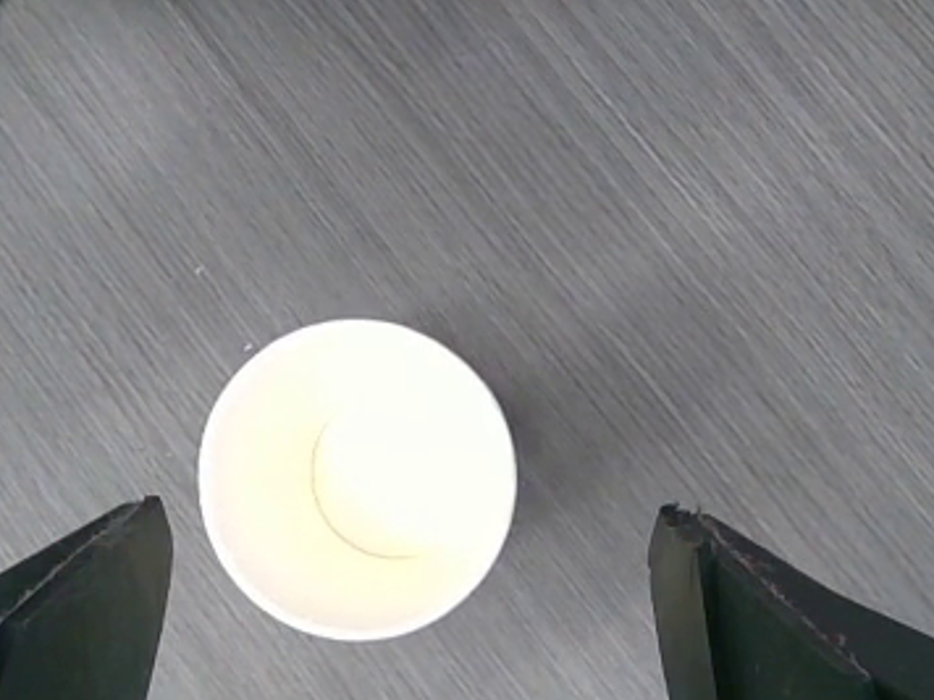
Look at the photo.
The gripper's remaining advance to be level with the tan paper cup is 148 millimeters.
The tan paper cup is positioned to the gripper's left.
